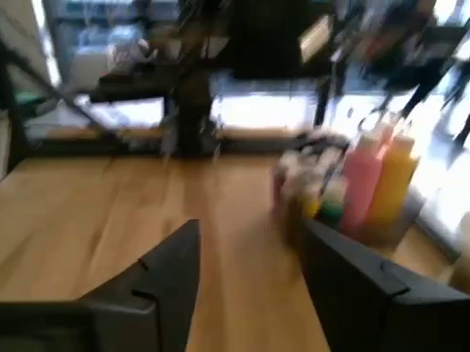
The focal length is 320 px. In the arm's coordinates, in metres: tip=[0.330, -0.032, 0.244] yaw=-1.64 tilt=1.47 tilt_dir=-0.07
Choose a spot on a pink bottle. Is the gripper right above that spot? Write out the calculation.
Pink bottle: pixel (363, 181)
Going straight down, the gripper lands: below the picture
Offset right in the picture: about 0.179 m
Offset up in the picture: about 0.289 m
Picture right, in the arm's axes = (cos(yaw), sin(yaw)) = (cos(-1.64), sin(-1.64)) = (-0.069, -0.998)
Picture up, in the arm's axes = (-sin(yaw), cos(yaw)) = (0.998, -0.069)
Move = offset right * picture right + offset up * picture up = 0.179 * (-0.069, -0.998) + 0.289 * (0.998, -0.069) = (0.276, -0.199) m
New position = tip + move = (0.330, -0.032) + (0.276, -0.199) = (0.606, -0.231) m
Length of the move = sqrt(0.276^2 + (-0.199)^2) = 0.340 m
Lined up (within 0.02 m)? 0.340 >= 0.02, so no
